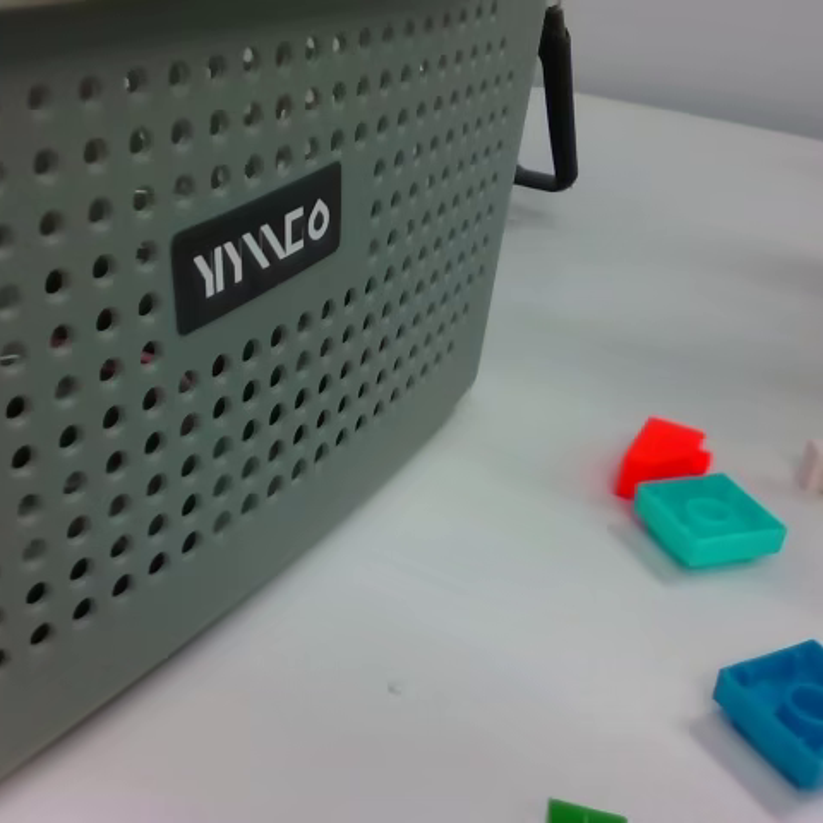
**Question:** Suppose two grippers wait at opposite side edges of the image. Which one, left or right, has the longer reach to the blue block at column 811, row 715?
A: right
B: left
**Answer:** B: left

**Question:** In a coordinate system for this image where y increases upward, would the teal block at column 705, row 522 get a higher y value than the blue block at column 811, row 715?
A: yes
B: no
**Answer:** A: yes

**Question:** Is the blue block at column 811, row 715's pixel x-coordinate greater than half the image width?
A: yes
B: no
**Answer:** A: yes

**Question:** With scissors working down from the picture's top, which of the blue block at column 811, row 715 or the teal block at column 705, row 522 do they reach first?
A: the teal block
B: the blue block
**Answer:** A: the teal block

